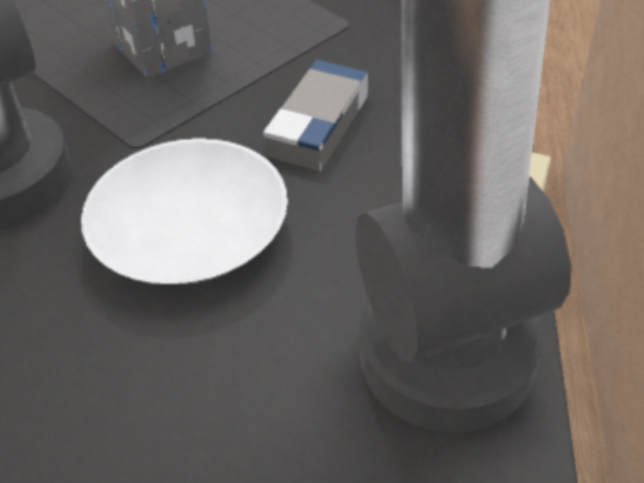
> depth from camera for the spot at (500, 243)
~44.1 centimeters
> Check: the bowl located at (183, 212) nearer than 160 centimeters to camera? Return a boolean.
true
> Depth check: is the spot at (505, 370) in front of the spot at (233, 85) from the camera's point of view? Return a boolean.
true
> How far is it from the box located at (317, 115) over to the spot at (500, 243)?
~28.4 centimeters
